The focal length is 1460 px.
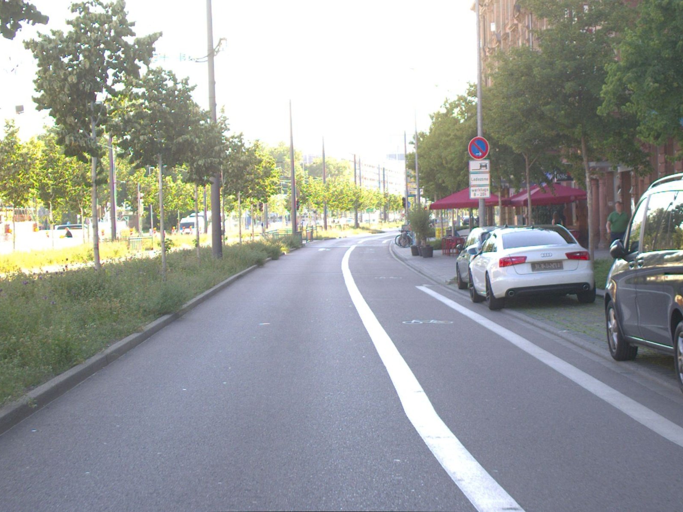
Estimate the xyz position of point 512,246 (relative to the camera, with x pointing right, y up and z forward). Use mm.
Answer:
(2983, 159, 25484)

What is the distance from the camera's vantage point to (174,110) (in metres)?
33.6

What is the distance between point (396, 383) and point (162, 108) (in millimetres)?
21479

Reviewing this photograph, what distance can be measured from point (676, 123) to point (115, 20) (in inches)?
360

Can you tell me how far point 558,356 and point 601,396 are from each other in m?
3.47

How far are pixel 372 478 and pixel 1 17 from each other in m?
7.72

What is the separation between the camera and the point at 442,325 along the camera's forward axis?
66.4 feet

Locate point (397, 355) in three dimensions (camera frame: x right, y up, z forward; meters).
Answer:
(0.62, -1.08, 16.05)

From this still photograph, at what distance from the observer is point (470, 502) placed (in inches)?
311

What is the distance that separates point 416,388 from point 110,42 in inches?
483

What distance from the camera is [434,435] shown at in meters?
10.3

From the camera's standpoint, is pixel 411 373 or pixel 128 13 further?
pixel 128 13

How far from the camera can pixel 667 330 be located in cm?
1390

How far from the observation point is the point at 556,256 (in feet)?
82.7

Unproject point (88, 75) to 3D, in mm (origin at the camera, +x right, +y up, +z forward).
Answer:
(-3997, 2838, 23068)

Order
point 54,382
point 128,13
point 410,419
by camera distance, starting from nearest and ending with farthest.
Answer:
point 410,419 → point 54,382 → point 128,13

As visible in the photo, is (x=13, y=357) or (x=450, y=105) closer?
(x=13, y=357)

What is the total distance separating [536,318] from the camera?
21.7 meters

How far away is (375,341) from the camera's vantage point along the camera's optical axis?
58.8 feet

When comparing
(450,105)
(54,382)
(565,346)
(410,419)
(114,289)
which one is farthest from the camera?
(450,105)

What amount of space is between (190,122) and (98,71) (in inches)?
446

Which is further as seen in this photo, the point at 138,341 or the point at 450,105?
the point at 450,105

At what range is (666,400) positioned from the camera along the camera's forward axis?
1222 centimetres
